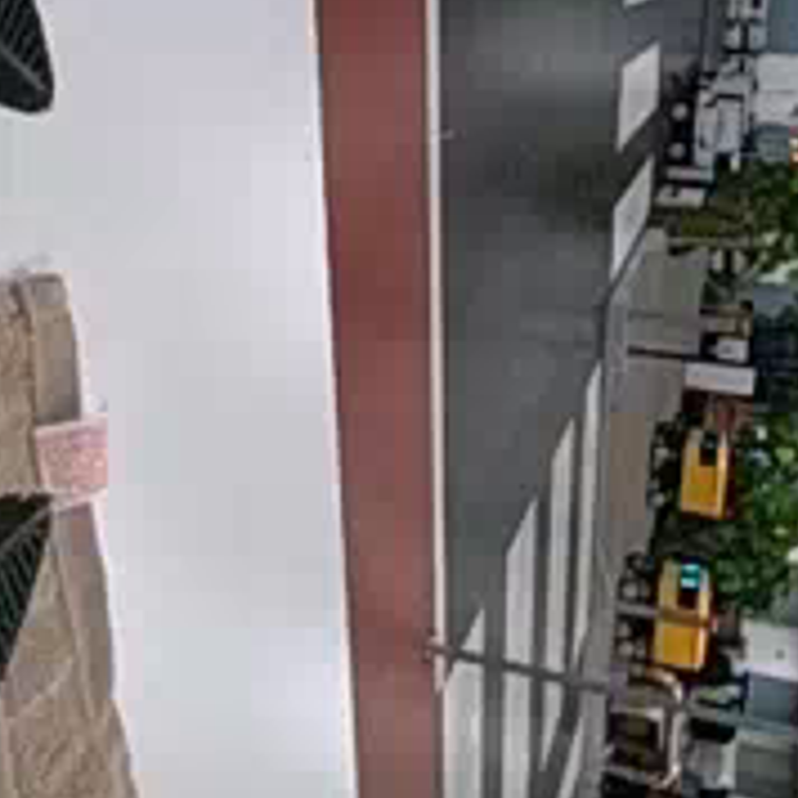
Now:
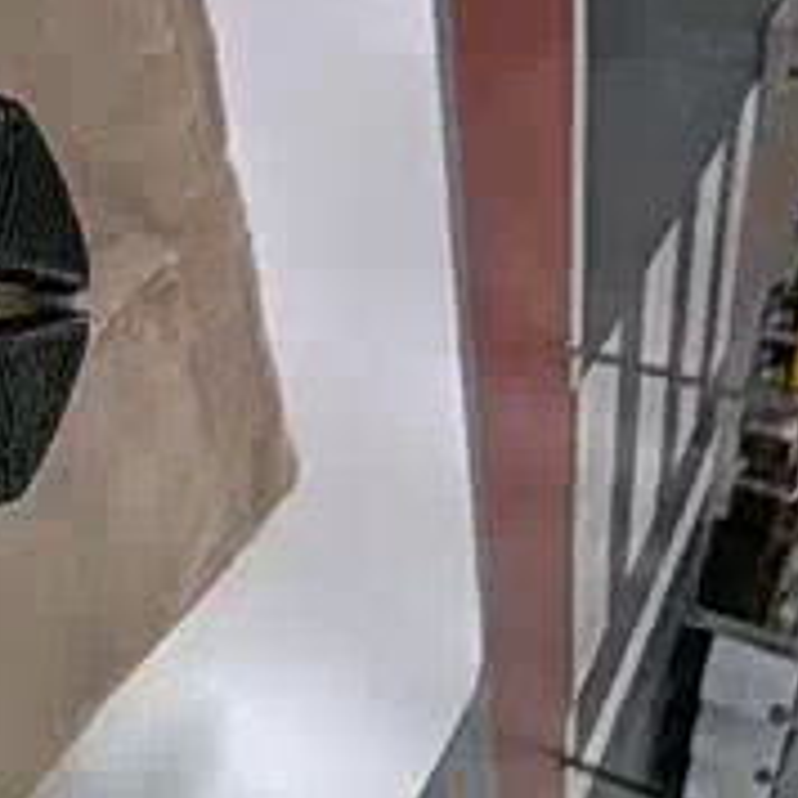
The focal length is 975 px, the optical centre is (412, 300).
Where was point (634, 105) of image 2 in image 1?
[488, 391]
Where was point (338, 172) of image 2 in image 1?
[234, 655]
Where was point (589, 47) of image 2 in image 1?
[445, 338]
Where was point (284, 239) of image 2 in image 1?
[171, 758]
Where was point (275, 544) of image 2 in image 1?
out of view
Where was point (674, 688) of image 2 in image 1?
out of view
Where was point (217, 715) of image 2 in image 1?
out of view
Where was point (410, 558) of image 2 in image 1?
out of view
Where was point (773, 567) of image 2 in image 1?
out of view
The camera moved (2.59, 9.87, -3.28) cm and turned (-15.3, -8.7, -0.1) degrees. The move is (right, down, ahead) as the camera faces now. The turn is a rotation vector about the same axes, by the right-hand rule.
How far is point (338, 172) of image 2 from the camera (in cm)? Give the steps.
Match in image 1: (234, 655)
Lens distortion: small
With the camera's turn undone = (234, 655) rotated by (15.3, 8.7, 0.1) degrees = (390, 377)
Parallax in y = 377 - 172 = 205 px
Pixels from centre = 377 - 300 = 77 px
Depth = (focal length * move down - pixels from centre * move ahead) / parallax = (975 * 9.87 - 77 * (-3.28)) / 205 = (9623.25 - (-252.56)) / 205 = 9875.81 / 205 = 48.2 cm
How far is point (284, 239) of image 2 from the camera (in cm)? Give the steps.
Match in image 1: (171, 758)
Lens distortion: small
With the camera's turn undone = (171, 758) rotated by (15.3, 8.7, 0.1) degrees = (337, 462)
Parallax in y = 462 - 239 = 223 px
Pixels from centre = 462 - 300 = 162 px
Depth = (focal length * move down - pixels from centre * move ahead) / parallax = (975 * 9.87 - 162 * (-3.28)) / 223 = (9623.25 - (-531.36)) / 223 = 10154.61 / 223 = 45.5 cm
